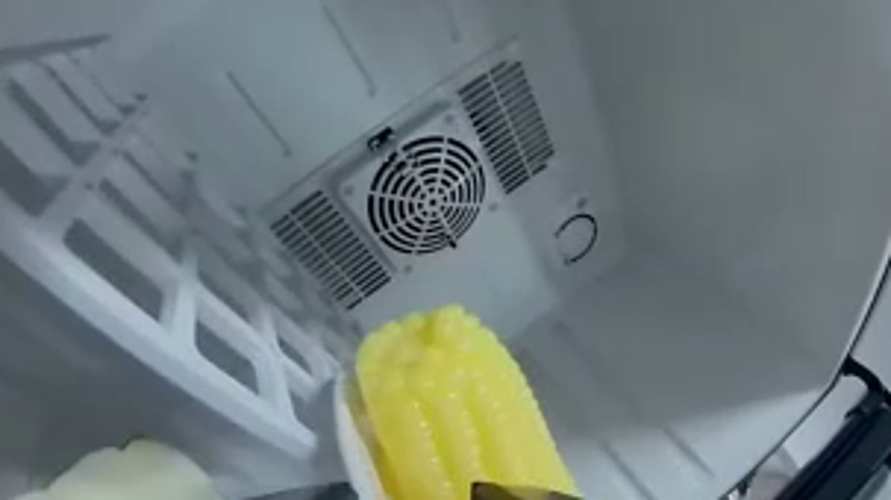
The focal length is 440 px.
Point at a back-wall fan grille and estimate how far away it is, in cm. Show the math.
Pixel: (430, 204)
Edge pixels: (397, 253), (453, 140)
Apparent span = √((453 − 397)² + (253 − 140)²) = 126 px
True span ≈ 8.0 cm
Distance from the camera = focal length × true span / apparent span = 440 × 8.0 / 126 = 27.9 cm
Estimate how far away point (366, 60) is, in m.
0.22
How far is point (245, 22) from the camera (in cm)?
19.0
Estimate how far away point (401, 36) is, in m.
0.22
